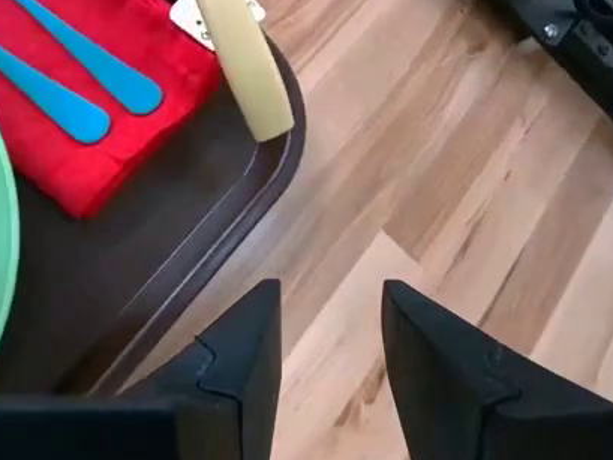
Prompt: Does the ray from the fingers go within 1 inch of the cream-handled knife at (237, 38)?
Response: no

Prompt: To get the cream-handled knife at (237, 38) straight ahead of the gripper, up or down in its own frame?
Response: In the gripper's own frame, pointing straight at the cream-handled knife at (237, 38) requires the gripper to move up.

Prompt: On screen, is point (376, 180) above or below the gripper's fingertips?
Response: Point (376, 180) appears above the gripper's fingertips in the photo.

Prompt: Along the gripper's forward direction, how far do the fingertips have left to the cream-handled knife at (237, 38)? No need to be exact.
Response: To be level with the cream-handled knife at (237, 38), the gripper must still advance 8 centimetres.

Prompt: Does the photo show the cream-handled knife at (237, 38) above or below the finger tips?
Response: In the photo, the cream-handled knife at (237, 38) is above the finger tips.

